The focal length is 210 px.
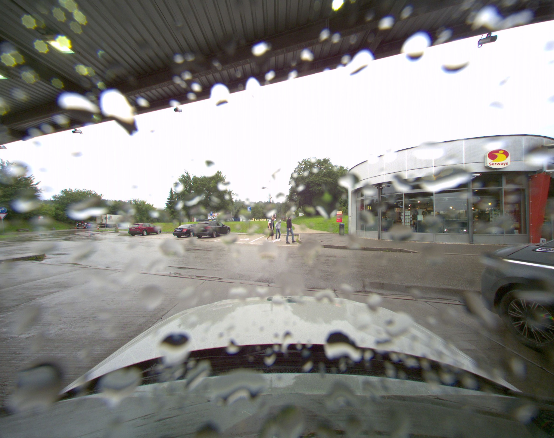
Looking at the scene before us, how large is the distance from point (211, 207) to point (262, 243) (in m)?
47.8

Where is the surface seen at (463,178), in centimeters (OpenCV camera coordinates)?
(1059, -226, 1205)

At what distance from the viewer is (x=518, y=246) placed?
254 centimetres

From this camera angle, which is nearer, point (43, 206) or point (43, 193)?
point (43, 193)

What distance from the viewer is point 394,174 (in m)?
12.7

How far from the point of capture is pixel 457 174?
441 inches

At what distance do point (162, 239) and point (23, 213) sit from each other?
43609mm

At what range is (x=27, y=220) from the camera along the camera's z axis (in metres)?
43.6

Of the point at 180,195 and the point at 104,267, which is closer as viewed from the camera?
the point at 104,267

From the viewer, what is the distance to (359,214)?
1680 cm

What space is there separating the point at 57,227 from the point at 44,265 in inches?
2390

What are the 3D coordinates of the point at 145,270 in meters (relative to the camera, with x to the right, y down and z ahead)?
(-4.31, 1.65, 6.61)

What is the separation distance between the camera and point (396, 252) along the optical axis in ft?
30.6

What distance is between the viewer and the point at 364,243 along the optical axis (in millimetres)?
11529

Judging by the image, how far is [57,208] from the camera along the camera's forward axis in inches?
2036

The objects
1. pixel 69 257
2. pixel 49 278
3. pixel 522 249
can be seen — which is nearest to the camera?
pixel 522 249

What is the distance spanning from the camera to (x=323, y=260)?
7525 mm

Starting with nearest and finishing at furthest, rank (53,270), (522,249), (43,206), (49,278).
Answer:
1. (522,249)
2. (49,278)
3. (53,270)
4. (43,206)

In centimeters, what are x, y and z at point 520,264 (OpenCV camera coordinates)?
(290, 56, 251)

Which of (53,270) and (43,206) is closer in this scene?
(53,270)

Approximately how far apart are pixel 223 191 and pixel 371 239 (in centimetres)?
4444

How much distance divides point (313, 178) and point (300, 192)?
17.6 ft

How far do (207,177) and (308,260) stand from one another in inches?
2300
